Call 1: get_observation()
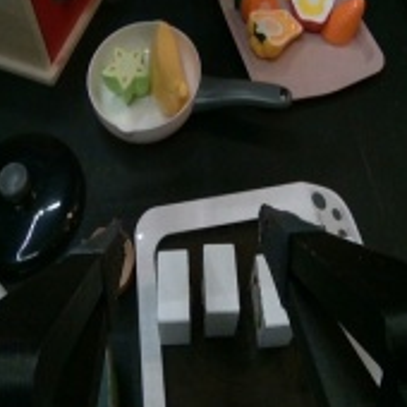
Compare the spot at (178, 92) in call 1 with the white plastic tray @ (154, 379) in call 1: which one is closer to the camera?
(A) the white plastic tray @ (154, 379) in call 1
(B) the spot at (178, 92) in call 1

A

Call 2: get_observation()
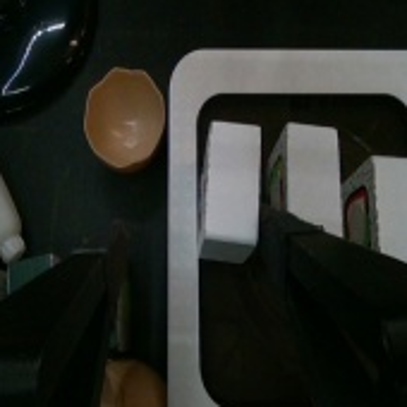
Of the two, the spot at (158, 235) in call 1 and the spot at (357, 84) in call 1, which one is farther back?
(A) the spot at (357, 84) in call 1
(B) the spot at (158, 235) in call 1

A

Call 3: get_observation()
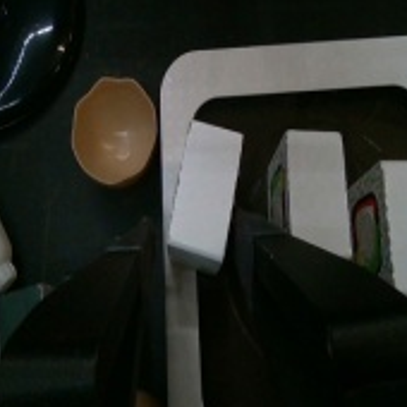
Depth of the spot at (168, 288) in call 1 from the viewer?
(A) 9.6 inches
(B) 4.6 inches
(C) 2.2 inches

A

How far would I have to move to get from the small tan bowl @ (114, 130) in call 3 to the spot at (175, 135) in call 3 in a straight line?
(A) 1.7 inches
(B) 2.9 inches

A

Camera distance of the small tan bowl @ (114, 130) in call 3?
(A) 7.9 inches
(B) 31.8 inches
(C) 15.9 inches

A

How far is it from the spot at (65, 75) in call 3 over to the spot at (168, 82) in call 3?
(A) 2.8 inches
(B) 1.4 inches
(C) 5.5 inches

A

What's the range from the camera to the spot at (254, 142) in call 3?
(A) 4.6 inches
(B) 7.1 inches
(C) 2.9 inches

B

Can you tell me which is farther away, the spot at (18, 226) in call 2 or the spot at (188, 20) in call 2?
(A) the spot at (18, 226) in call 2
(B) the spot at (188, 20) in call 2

B

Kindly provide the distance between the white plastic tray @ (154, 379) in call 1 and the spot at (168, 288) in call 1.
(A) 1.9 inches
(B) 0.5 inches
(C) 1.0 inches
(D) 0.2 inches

A

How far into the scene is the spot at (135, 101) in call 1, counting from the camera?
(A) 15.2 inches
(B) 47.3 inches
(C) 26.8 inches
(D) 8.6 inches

A

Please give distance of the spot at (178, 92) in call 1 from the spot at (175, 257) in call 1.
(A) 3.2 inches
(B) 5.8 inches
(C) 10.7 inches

B

